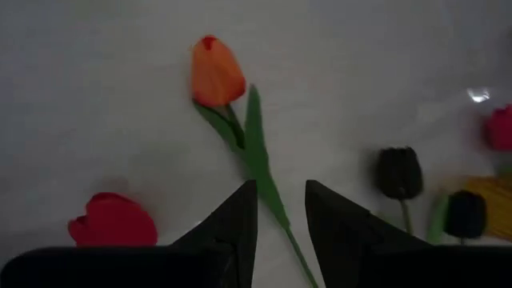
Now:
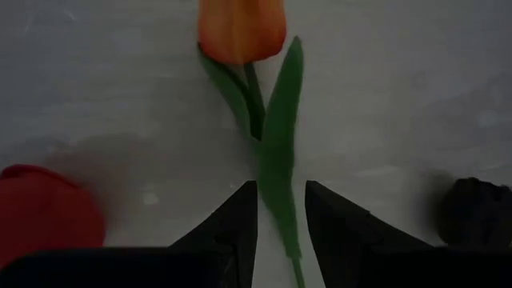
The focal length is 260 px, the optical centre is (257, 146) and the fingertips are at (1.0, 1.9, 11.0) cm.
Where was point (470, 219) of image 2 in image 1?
[393, 172]
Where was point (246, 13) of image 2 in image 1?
[221, 76]
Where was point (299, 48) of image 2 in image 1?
[255, 92]
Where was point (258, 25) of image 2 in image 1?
[229, 82]
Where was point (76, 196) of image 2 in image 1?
[135, 208]
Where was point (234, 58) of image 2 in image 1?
[218, 101]
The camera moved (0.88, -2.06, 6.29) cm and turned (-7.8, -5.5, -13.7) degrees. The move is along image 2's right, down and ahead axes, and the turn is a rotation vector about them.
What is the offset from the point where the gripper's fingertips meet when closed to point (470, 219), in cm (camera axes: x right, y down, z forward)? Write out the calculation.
In image 1: (393, 172)
Lens distortion: small
Without the rotation = (393, 172) rotated by (7.8, 5.5, 13.7) degrees = (418, 173)
Parallax in x = 418 − 470 = -52 px
Pixels from centre = 418 − 257 = 161 px
Depth = (focal length × move right − pixels from centre × move ahead) / parallax = (260 × 0.88 − 161 × 6.29) / (-52) = (228.8 − 1012.69) / (-52) = -783.89 / (-52) = 15.1 cm
Right of the camera ≈ 12.6 cm
Down from the camera ≈ 4.3 cm
Offset = (right, down, depth) − fingertips = (12.6, 4.3, 15.1) − (1.0, 1.9, 11.0) = (11.6, 2.4, 4.1) cm
Is that point where the fingertips would close? no
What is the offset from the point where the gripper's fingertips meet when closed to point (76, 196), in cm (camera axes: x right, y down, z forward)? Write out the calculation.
In image 1: (135, 208)
Lens distortion: small
Without the rotation = (135, 208) rotated by (7.8, 5.5, 13.7) degrees = (159, 144)
Parallax in x = 159 − 76 = 83 px
Pixels from centre = 159 − 257 = -98 px
Depth = (focal length × move right − pixels from centre × move ahead) / parallax = (260 × 0.88 − (-98) × 6.29) / 83 = (228.8 − (-616.42)) / 83 = 845.22 / 83 = 10.2 cm
Right of the camera = (x − centre x) × depth / focal length = (76 − 257) × 10.2 / 260 = -7.1 cm
Down from the camera = (y − centre y) × depth / focal length = (196 − 146) × 10.2 / 260 = 2.0 cm
Offset = (right, down, depth) − fingertips = (-7.1, 2.0, 10.2) − (1.0, 1.9, 11.0) = (-8.1, 0.1, -0.8) cm
Is that point where the fingertips would close? no
